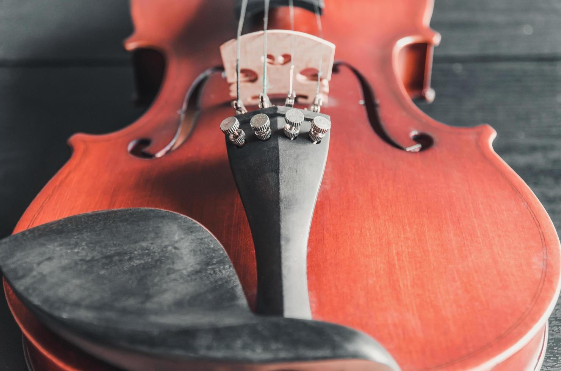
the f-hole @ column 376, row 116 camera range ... 32.4 cm
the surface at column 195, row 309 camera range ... 22.5 cm
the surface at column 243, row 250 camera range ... 25.8 cm
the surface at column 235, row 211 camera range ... 27.2 cm
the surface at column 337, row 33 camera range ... 37.1 cm
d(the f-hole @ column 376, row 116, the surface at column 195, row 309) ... 13.4 cm
